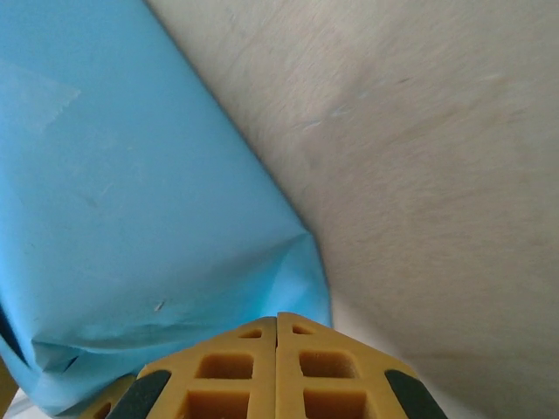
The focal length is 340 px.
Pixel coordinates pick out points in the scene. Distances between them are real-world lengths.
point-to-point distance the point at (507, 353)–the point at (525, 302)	1.2 centimeters
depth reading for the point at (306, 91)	8.8 centimeters
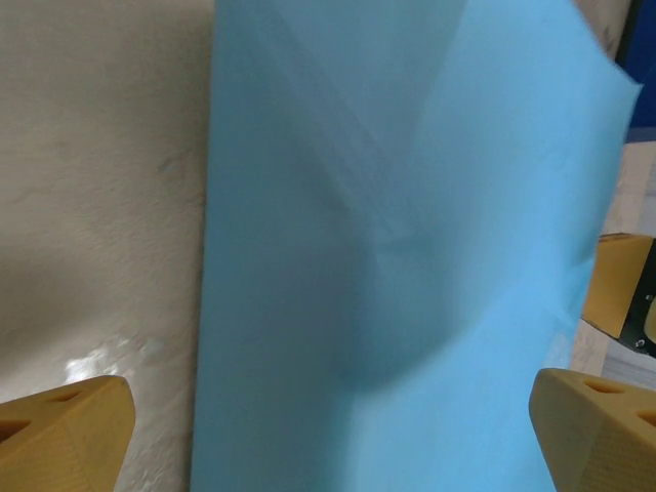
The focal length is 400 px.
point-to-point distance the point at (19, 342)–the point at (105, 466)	4.1 centimeters
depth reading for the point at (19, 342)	9.9 centimeters
